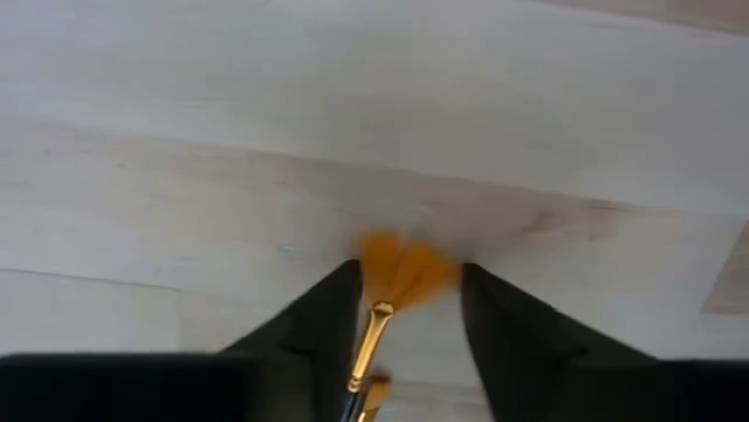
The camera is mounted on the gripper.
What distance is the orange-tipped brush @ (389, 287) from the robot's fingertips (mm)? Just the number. 7
